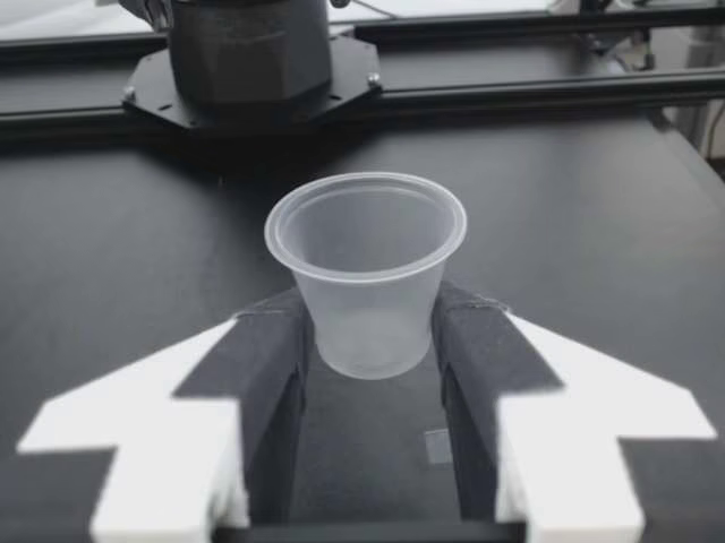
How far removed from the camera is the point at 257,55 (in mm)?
517

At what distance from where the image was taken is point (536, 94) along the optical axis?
560mm

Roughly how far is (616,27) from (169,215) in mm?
475

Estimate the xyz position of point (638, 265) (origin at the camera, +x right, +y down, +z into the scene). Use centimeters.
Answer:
(14.0, -0.1, 40.0)

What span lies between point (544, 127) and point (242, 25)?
0.751ft

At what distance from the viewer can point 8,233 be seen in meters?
0.450

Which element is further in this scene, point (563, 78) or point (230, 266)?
point (563, 78)

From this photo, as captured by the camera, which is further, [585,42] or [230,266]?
[585,42]

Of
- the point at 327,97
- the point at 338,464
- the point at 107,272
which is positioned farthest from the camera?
the point at 327,97

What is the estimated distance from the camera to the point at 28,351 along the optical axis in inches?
14.32

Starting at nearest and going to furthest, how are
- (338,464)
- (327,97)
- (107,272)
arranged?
(338,464)
(107,272)
(327,97)

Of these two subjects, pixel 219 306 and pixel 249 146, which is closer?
pixel 219 306

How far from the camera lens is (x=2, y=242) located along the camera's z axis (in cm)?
44.3

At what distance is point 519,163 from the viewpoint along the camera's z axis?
49.6 centimetres

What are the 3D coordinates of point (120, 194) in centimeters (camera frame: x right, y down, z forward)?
(-17.7, -4.9, 48.3)

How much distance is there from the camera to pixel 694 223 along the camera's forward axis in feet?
1.414

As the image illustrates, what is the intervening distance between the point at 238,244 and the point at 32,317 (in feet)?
0.388

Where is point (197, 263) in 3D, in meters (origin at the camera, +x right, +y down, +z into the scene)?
(-0.108, -0.003, 0.418)

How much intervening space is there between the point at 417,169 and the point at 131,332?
0.219m

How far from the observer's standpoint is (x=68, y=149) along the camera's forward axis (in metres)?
0.539

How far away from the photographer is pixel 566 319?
36.8 centimetres

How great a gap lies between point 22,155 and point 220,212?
7.35 inches

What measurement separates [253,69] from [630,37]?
404 mm
